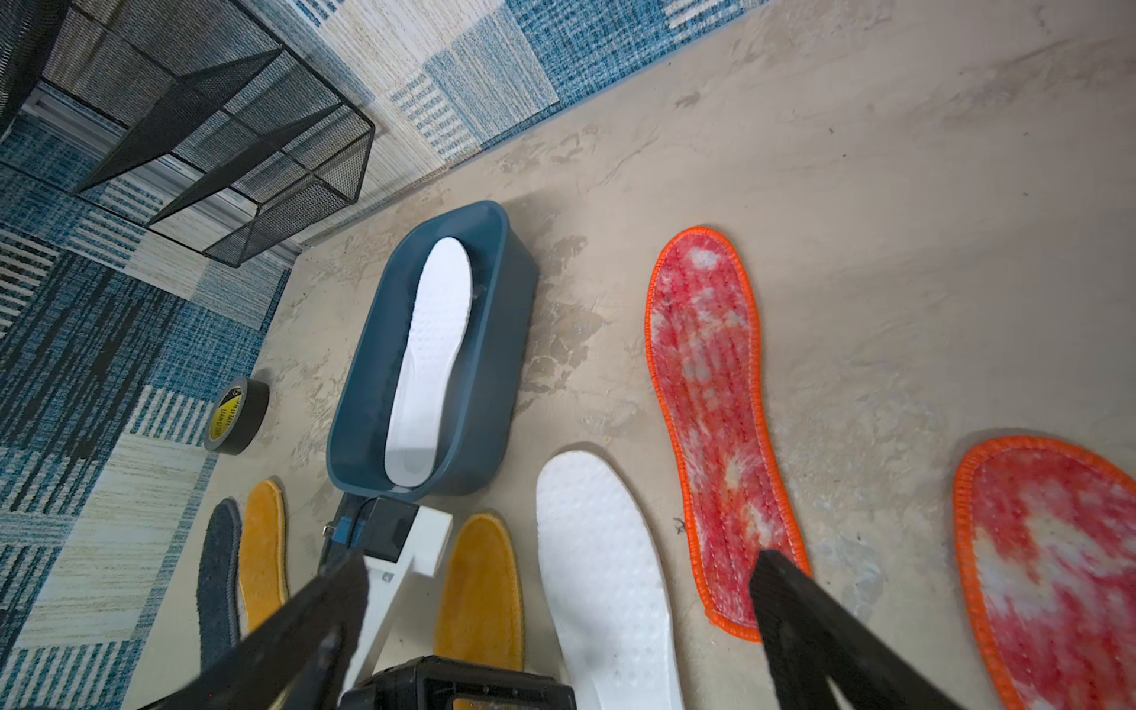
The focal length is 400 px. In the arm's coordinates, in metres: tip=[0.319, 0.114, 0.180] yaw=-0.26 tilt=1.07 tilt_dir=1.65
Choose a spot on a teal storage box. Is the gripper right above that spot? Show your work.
Teal storage box: at (491, 356)
Where the gripper would land: (718, 588)
Gap right in the image ≈ -0.135 m
Gap up in the image ≈ 0.148 m
Image right, in the arm's axes = (cos(yaw), sin(yaw)) = (cos(-0.26), sin(-0.26)) = (0.966, -0.257)
Image up, in the arm's axes = (-sin(yaw), cos(yaw)) = (0.257, 0.966)
Move = gap right * image right + gap up * image up = -0.135 * (0.966, -0.257) + 0.148 * (0.257, 0.966) = (-0.092, 0.178) m
New position = tip + move = (0.319, 0.114) + (-0.092, 0.178) = (0.227, 0.292) m
Length of the move = sqrt((-0.092)^2 + 0.178^2) = 0.200 m
Lined up (within 0.02 m)? 0.200 >= 0.02, so no
